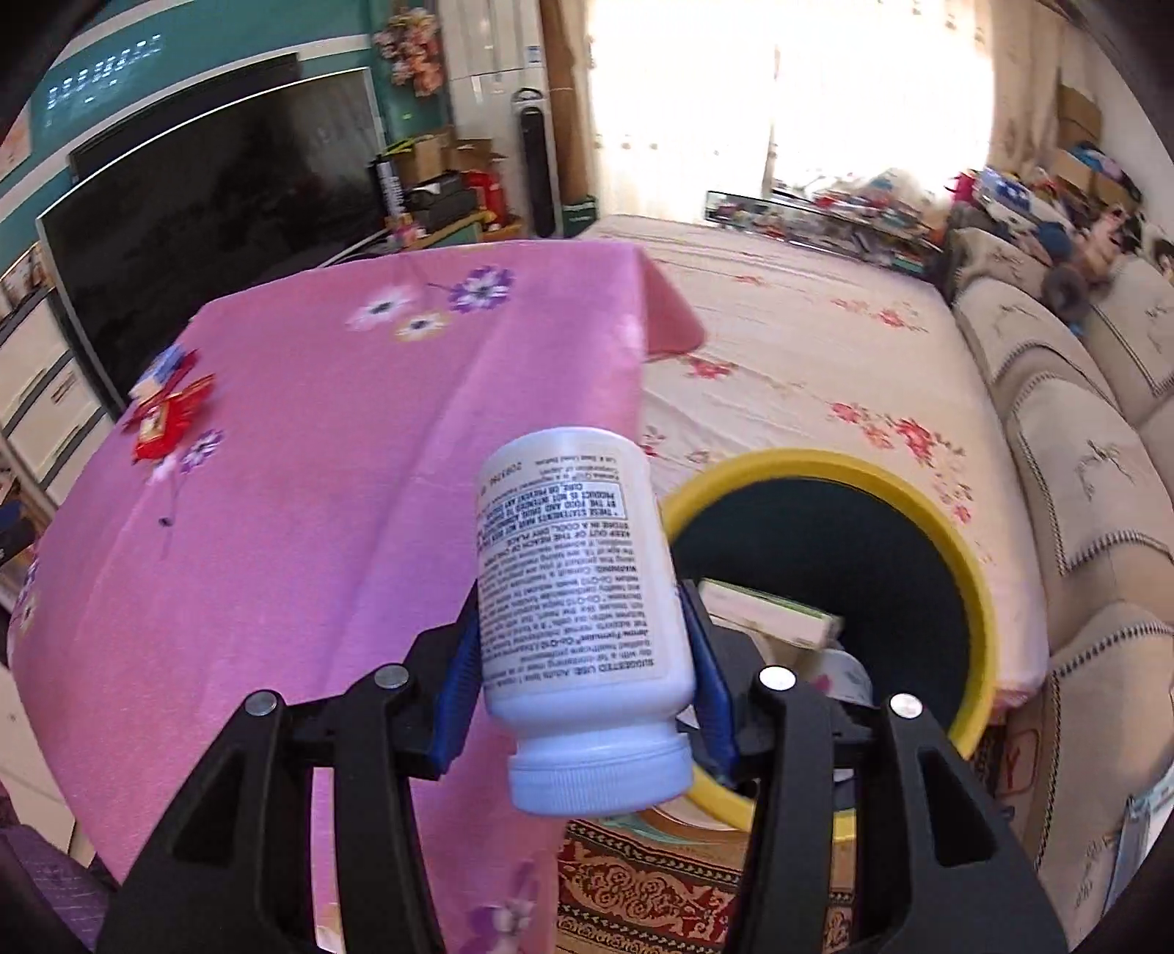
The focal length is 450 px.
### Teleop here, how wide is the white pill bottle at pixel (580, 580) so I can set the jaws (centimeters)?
Close to 4.5 centimeters.

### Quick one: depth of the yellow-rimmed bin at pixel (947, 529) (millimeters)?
The yellow-rimmed bin at pixel (947, 529) sits about 216 millimeters away.

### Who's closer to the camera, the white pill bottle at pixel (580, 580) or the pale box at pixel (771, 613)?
That would be the white pill bottle.

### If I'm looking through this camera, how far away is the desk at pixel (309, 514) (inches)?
It's roughly 8.3 inches from the lens.

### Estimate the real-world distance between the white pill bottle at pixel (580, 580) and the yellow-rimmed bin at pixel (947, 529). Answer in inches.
Roughly 10.4 inches in a straight line.

